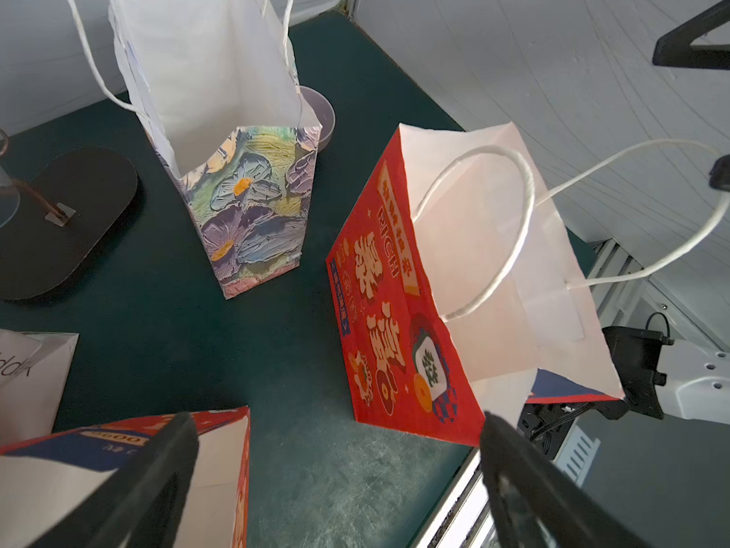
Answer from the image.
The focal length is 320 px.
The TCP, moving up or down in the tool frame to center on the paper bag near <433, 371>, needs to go 7.4 cm down.
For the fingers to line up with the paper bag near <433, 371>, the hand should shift 6.4 cm to the right.
